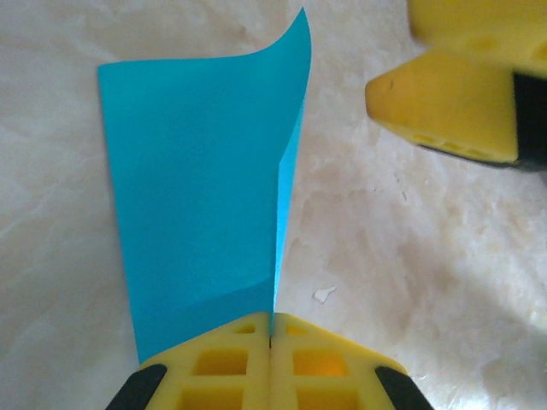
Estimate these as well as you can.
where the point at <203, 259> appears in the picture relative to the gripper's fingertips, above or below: Above
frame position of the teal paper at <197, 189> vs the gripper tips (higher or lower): Higher
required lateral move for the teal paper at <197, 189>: Left
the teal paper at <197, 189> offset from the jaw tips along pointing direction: 6.1 cm
